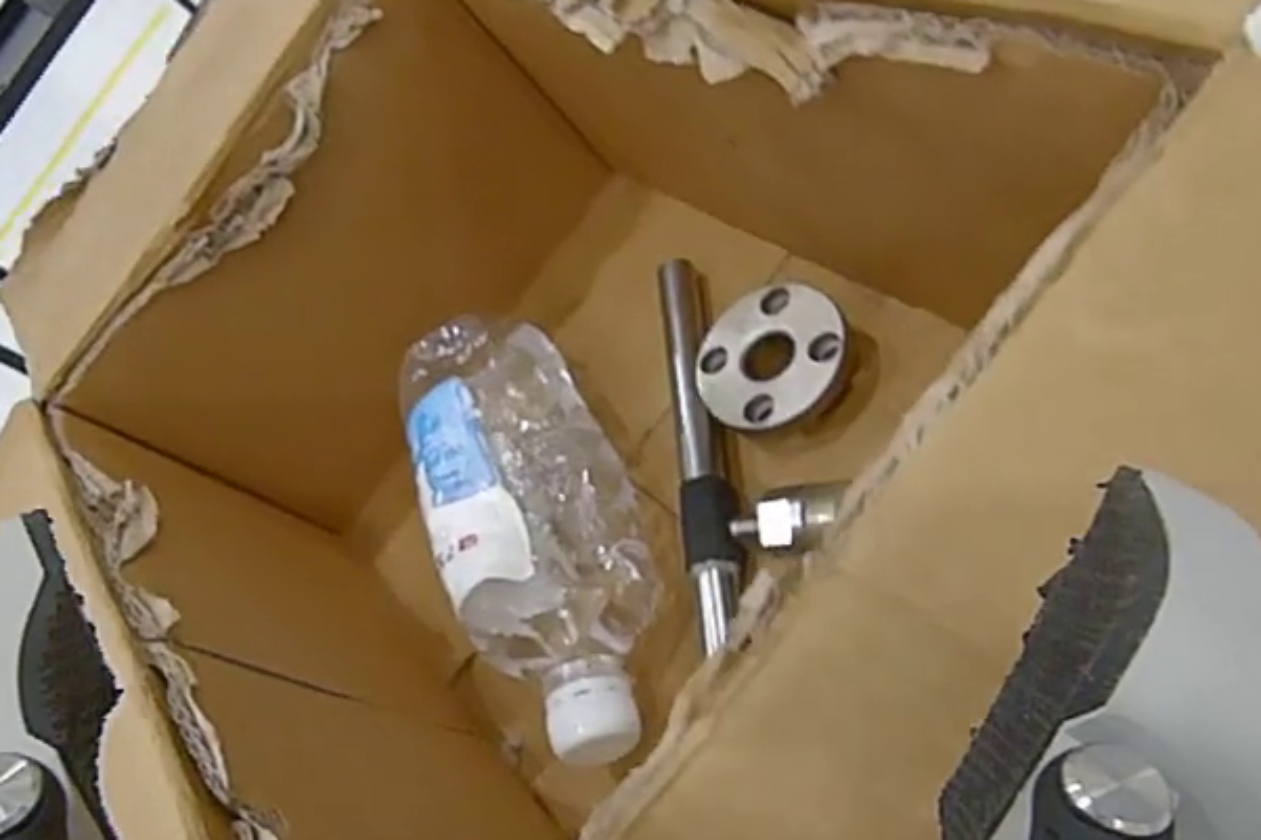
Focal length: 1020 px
How broad is the bottle near (x=528, y=503) (cm)? Digits only.
7.7
length the bottle near (x=528, y=503) please
(Unit: cm) Digits only.
17.7
